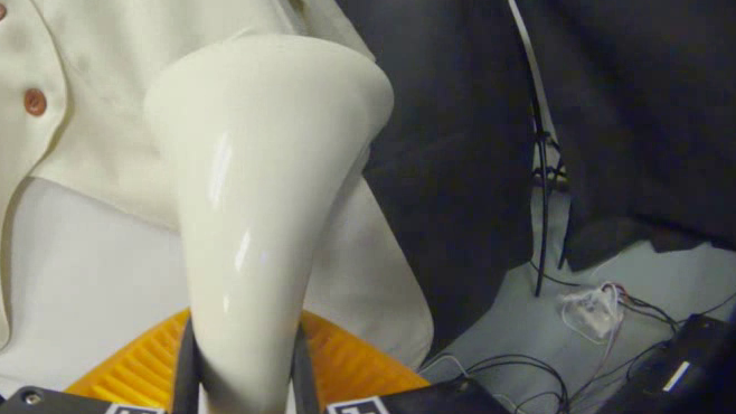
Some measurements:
### Quick one: depth of the spot at x=5, y=50?
10.5cm.

### distance from the spot at x=74, y=103 to the spot at x=39, y=275?
About 12.0cm.

### Which one is more in the foreground, the spot at x=238, y=243 or the spot at x=186, y=41?
The spot at x=238, y=243 is nearer.

